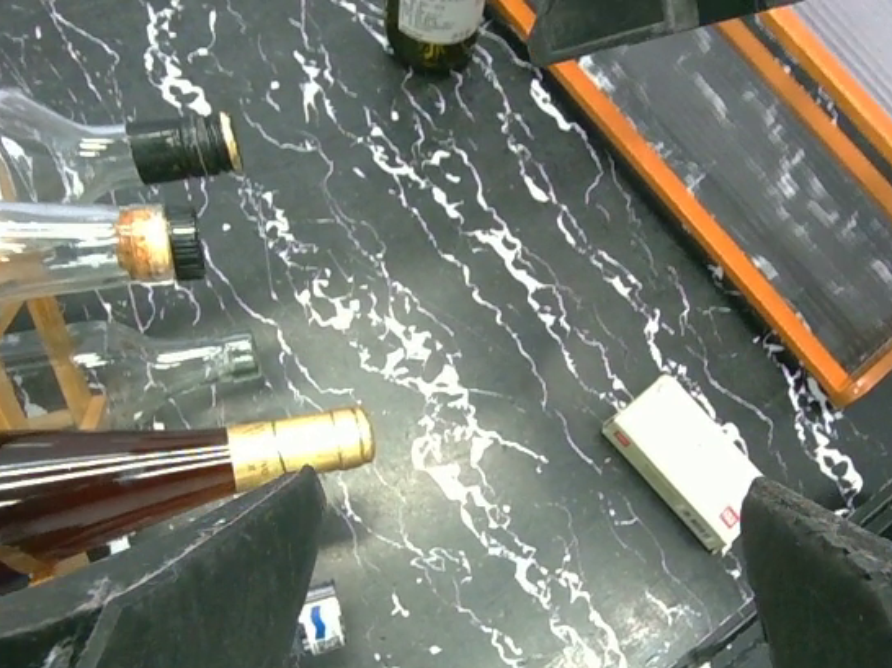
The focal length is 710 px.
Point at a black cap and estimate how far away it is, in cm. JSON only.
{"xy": [182, 229], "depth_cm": 25.5}
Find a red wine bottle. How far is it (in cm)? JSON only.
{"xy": [28, 497], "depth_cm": 26.9}
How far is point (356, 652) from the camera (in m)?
0.42
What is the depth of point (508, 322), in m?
0.51
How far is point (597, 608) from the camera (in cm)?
46.3
